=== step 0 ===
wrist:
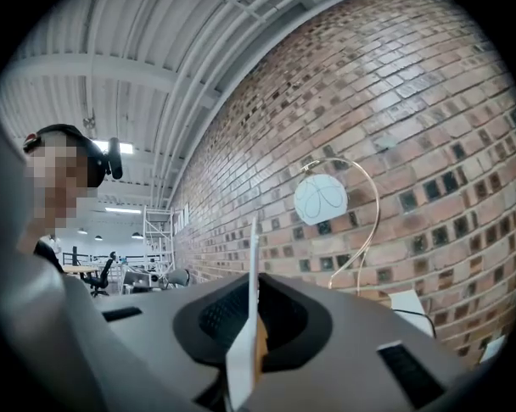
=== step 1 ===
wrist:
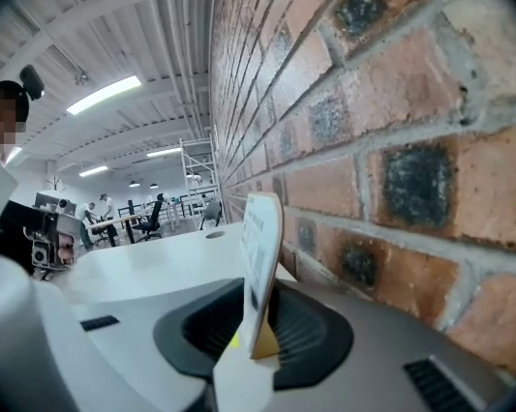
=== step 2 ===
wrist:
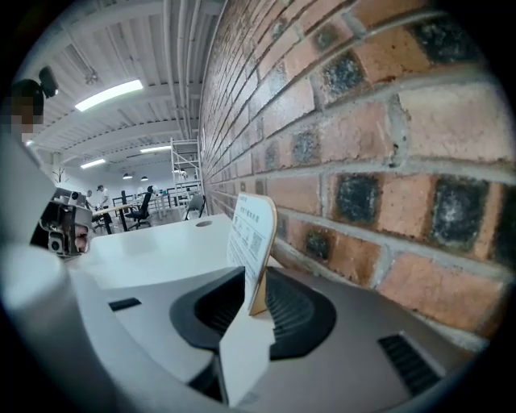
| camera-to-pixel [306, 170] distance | 14 cm |
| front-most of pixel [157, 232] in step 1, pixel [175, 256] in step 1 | pixel [175, 256] in step 1 |
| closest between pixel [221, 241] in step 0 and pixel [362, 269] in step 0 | pixel [362, 269] in step 0 |
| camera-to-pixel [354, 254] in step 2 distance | 10 cm |
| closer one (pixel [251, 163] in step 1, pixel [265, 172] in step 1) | pixel [265, 172] in step 1 |
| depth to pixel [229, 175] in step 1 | 88 cm |
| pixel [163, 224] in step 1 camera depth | 433 cm |
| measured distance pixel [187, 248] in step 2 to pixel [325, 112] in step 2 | 35 cm |
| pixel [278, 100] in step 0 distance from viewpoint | 57 cm |
